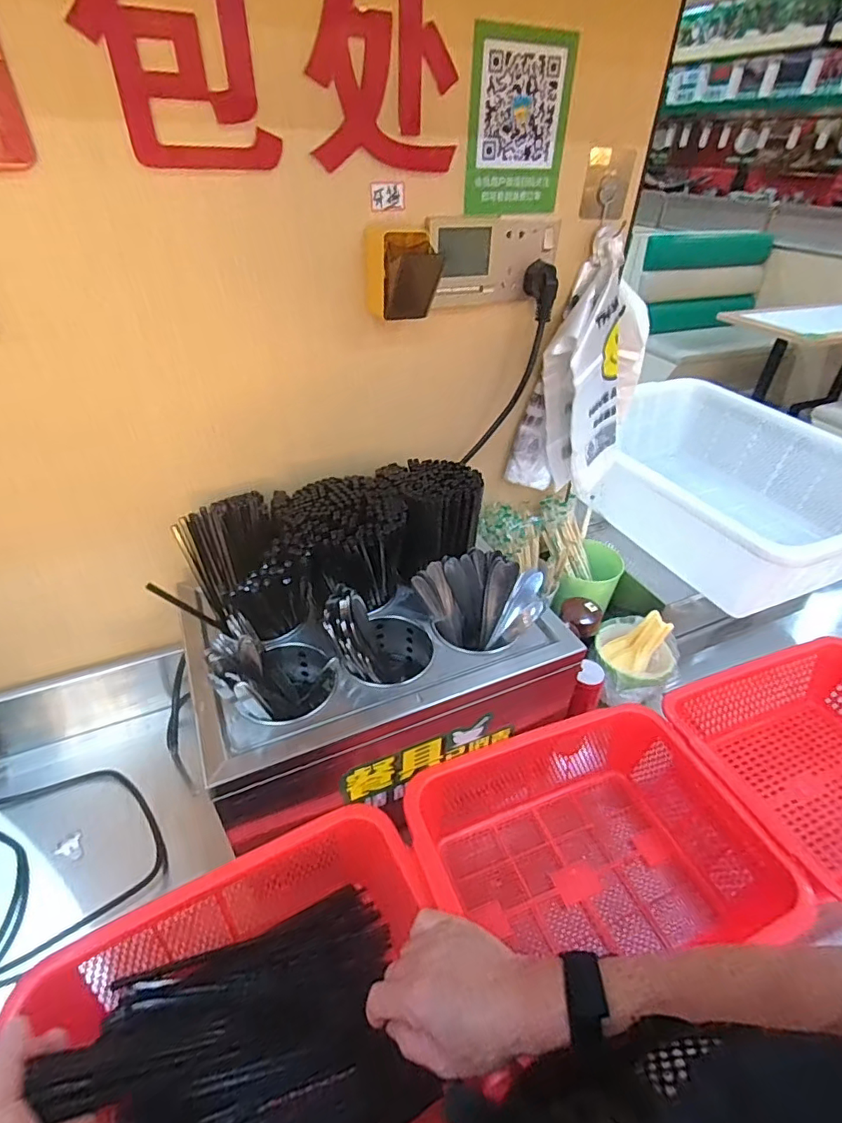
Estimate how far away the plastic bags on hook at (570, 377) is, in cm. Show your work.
Endpoints: (622, 233), (533, 490)
Physical size ≈ 37.9 cm
Apparent size = √((622 − 533)² + (490 − 233)²) = 272 px
Focal length ≈ 530 px
Distance = focal length × physical size ÷ apparent size = 530 × 37.9 ÷ 272 = 73.8 cm
